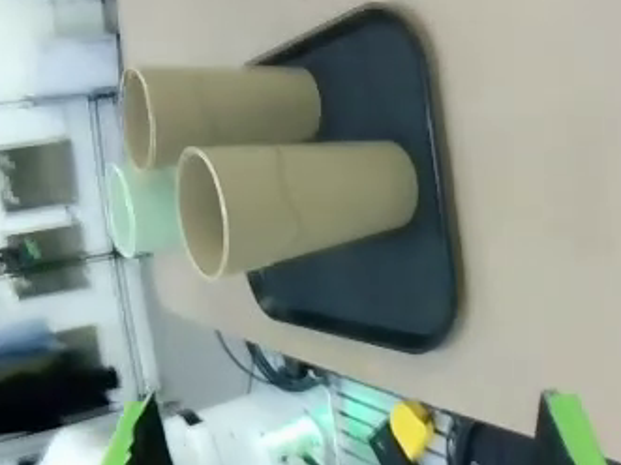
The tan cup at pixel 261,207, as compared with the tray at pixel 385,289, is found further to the left in the image.
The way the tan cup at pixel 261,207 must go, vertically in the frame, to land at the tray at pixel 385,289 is down.
